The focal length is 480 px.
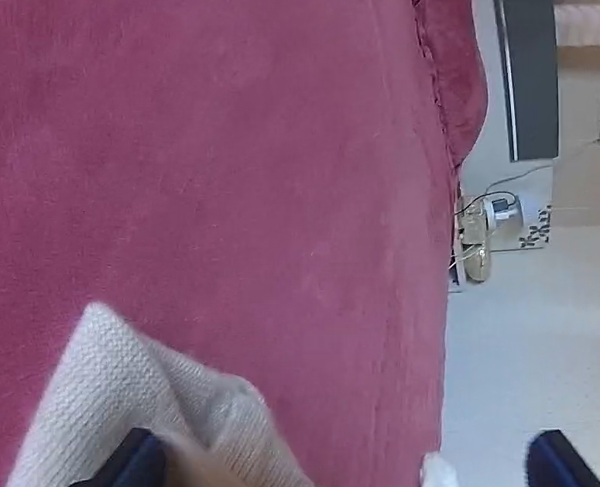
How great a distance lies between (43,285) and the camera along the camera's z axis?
0.436 feet

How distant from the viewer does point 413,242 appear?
0.728m

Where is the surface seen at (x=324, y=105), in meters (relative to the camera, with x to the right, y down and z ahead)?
(0.019, -0.116, 0.393)

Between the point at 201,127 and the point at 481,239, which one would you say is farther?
the point at 481,239

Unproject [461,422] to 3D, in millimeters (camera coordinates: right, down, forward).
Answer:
(578, 638, 1572)

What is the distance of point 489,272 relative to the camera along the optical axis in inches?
78.90

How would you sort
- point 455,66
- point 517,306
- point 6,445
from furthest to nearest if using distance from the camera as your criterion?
point 517,306 → point 455,66 → point 6,445

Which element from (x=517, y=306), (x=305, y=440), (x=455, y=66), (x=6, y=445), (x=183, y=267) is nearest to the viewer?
(x=6, y=445)

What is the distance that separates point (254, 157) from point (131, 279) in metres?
0.125

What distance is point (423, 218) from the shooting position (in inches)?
33.55

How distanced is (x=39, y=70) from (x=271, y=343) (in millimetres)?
198

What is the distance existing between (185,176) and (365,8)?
476mm

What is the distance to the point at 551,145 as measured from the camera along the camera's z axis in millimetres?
1695

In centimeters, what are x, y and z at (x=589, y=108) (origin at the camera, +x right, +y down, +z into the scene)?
(114.4, -58.0, 163.6)

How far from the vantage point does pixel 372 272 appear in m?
0.495

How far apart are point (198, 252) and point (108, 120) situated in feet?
0.251

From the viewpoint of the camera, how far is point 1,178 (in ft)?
0.395

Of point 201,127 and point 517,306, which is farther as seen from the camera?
point 517,306

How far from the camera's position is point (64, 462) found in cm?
11.5

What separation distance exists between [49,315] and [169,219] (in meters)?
0.075

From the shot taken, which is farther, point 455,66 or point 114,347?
point 455,66

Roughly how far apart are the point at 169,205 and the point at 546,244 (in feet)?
7.006

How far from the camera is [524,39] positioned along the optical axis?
57.00 inches
